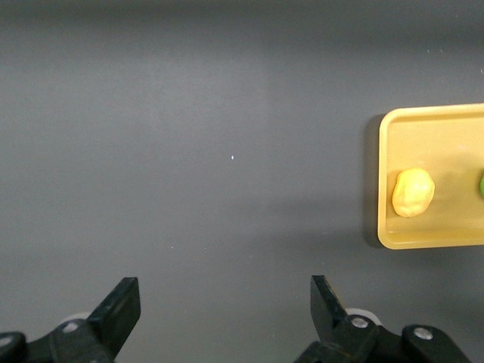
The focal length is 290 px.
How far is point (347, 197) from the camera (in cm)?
56.7
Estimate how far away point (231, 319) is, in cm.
61.1
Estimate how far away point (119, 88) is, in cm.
53.8
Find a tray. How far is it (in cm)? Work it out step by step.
Pixel: (437, 139)
Opposite edges: (430, 107), (430, 246)
Span in pixels = 246 - 107 = 139 px
True span ≈ 26.2 cm
Distance from the camera = focal length * true span / span in pixels = 290 * 26.2 / 139 = 54.7 cm
